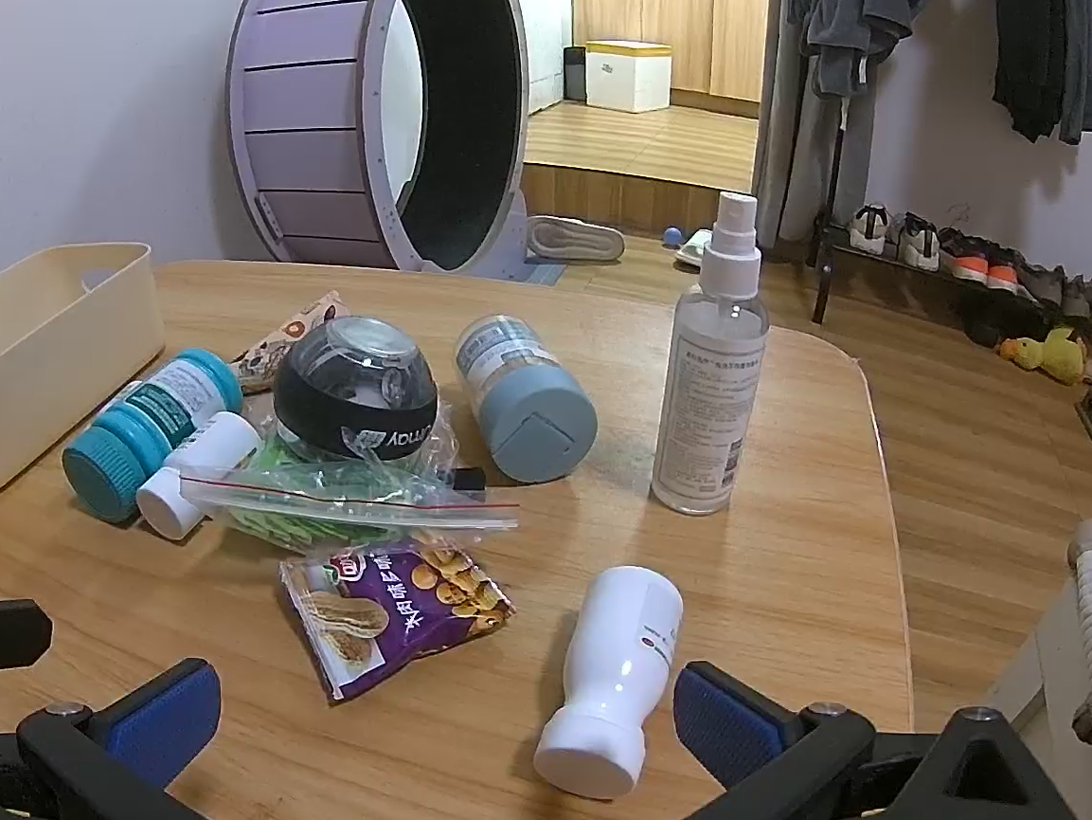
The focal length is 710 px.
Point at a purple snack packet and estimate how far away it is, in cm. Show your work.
Pixel: (381, 605)
Edge pixels: (307, 635), (477, 565)
Apparent size = √((477 - 307)² + (635 - 565)²) = 184 px
Physical size ≈ 7.0 cm
Distance from the camera = focal length · physical size / apparent size = 710 · 7.0 / 184 = 27.0 cm
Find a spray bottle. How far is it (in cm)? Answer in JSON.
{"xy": [718, 322], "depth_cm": 24.5}
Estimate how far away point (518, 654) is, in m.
0.25
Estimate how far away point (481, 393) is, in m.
0.31
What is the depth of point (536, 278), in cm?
170.1
